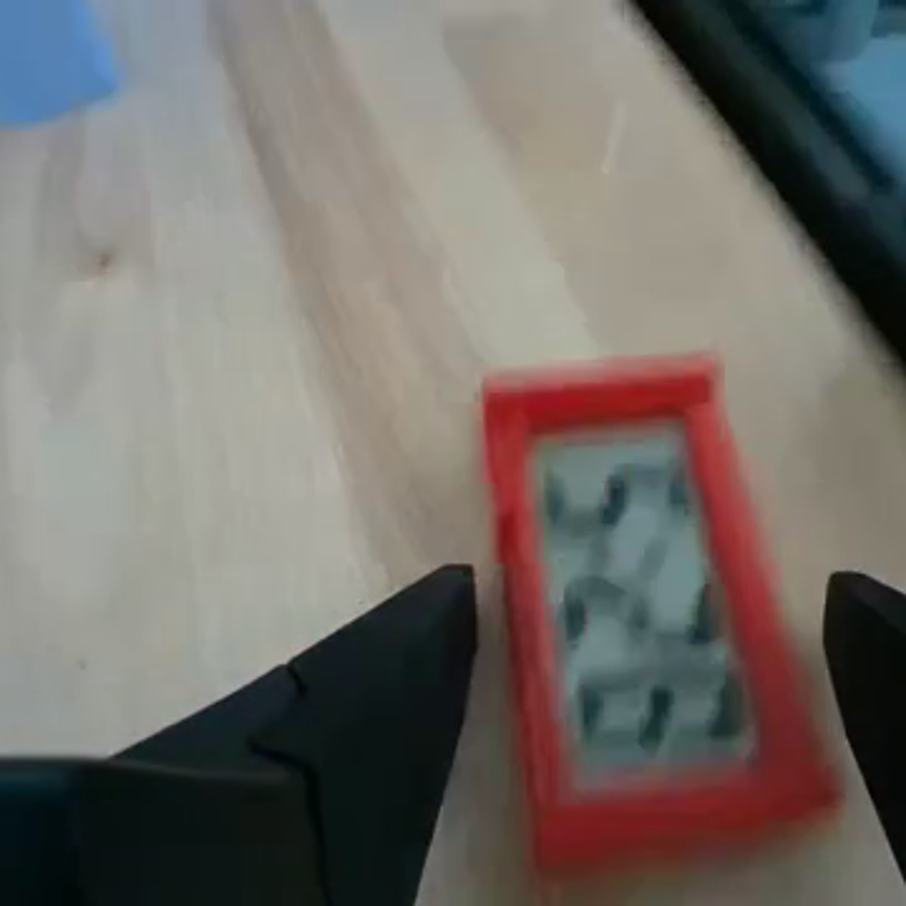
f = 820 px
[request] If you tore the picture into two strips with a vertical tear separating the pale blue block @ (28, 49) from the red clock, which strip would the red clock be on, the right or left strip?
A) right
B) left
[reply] A) right
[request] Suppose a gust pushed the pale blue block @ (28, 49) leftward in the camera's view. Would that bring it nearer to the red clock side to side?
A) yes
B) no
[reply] B) no
